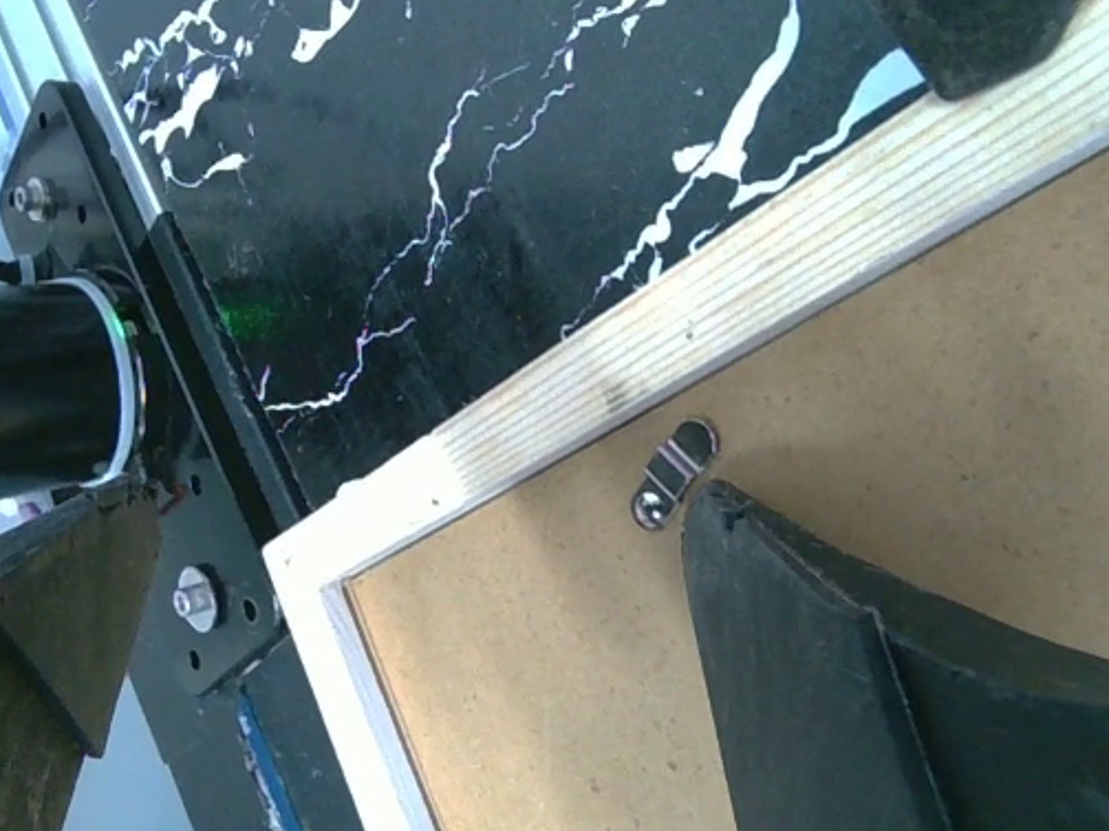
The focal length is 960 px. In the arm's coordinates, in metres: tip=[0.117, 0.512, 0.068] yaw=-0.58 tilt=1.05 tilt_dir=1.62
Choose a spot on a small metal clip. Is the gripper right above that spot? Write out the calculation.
Small metal clip: pixel (675, 475)
Going straight down, the gripper lands at: (525, 473)
Error right in the picture: about 0.025 m
Error up in the picture: about 0.002 m
Picture right, in the arm's axes = (cos(yaw), sin(yaw)) = (cos(-0.58), sin(-0.58)) = (0.836, -0.548)
Picture up, in the arm's axes = (-sin(yaw), cos(yaw)) = (0.548, 0.836)
Move = error right * picture right + error up * picture up = 0.025 * (0.836, -0.548) + 0.002 * (0.548, 0.836) = (0.022, -0.012) m
New position = tip + move = (0.117, 0.512) + (0.022, -0.012) = (0.139, 0.500) m
Length of the move = sqrt(0.022^2 + (-0.012)^2) = 0.025 m
Lined up (within 0.02 m)? 0.025 >= 0.02, so no
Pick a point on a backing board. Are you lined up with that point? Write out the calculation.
Backing board: pixel (1070, 353)
Going straight down, the gripper lands at: (525, 473)
Error right in the picture: about 0.080 m
Error up in the picture: about 0.025 m
Picture right, in the arm's axes = (cos(yaw), sin(yaw)) = (cos(-0.58), sin(-0.58)) = (0.836, -0.548)
Picture up, in the arm's axes = (-sin(yaw), cos(yaw)) = (0.548, 0.836)
Move = error right * picture right + error up * picture up = 0.080 * (0.836, -0.548) + 0.025 * (0.548, 0.836) = (0.081, -0.023) m
New position = tip + move = (0.117, 0.512) + (0.081, -0.023) = (0.198, 0.489) m
Length of the move = sqrt(0.081^2 + (-0.023)^2) = 0.084 m
Lined up (within 0.02 m)? 0.084 >= 0.02, so no
